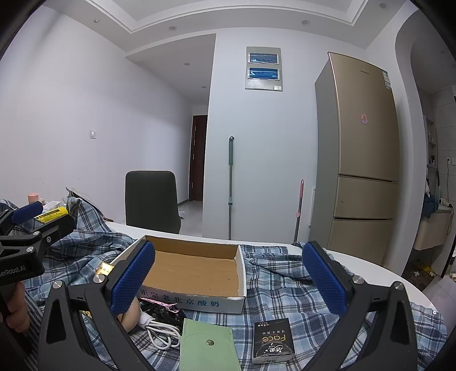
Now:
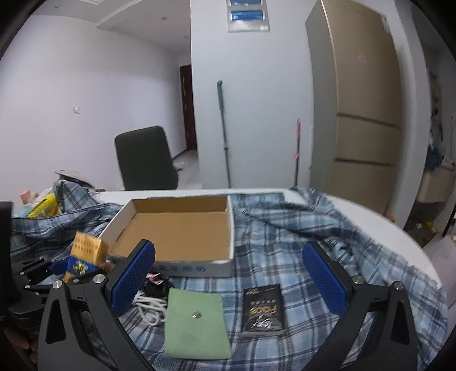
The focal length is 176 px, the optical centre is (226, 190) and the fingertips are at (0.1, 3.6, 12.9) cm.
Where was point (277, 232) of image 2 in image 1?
[282, 279]
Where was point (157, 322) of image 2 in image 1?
[167, 347]
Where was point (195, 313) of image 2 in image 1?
[208, 341]
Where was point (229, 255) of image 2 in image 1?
[243, 293]
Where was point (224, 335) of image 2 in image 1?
[236, 361]
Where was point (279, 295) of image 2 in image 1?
[288, 327]
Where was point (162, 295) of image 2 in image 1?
[177, 323]
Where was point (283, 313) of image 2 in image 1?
[291, 342]
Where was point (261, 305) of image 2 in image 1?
[272, 334]
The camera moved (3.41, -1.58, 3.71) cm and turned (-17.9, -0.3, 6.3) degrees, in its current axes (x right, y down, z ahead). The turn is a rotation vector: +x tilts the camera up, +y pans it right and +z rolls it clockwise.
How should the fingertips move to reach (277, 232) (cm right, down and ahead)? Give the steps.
In image 1: (282, 279)
Lens distortion: too large to triangulate
Estimated depth ~ 32.2 cm
Right of the camera ~ 9.7 cm
Down from the camera ~ 8.1 cm
From the fingertips = (right, down, depth) - fingertips = (9.7, 8.1, 32.2) - (0.1, 3.6, 12.9) = (9.6, 4.5, 19.3) cm
Would the fingertips close on that exact spot? no
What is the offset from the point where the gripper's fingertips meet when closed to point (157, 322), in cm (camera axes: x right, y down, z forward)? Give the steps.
In image 1: (167, 347)
Lens distortion: too large to triangulate
Estimated depth ~ 16.3 cm
Right of the camera ~ -8.8 cm
Down from the camera ~ 16.7 cm
From the fingertips = (right, down, depth) - fingertips = (-8.8, 16.7, 16.3) - (0.1, 3.6, 12.9) = (-8.9, 13.1, 3.4) cm
Would the fingertips close on that exact spot? no
